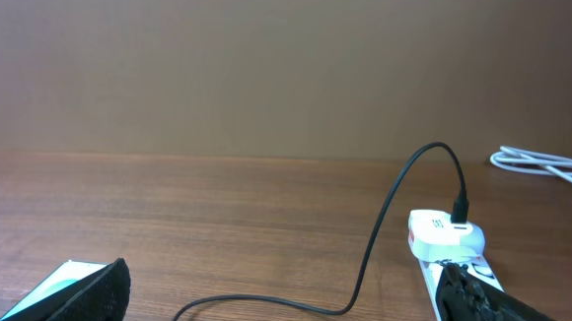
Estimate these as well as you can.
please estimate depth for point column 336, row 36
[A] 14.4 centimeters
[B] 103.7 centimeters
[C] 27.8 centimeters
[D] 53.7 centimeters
[D] 53.7 centimeters
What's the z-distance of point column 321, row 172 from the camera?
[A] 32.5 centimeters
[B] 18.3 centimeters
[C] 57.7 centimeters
[C] 57.7 centimeters
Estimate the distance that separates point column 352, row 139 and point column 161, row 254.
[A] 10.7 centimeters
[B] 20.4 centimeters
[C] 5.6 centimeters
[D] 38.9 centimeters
[D] 38.9 centimeters
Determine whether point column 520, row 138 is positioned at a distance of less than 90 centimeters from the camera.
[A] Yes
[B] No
[A] Yes
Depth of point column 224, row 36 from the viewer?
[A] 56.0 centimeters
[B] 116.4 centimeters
[A] 56.0 centimeters
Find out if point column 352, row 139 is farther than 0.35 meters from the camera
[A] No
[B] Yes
[B] Yes
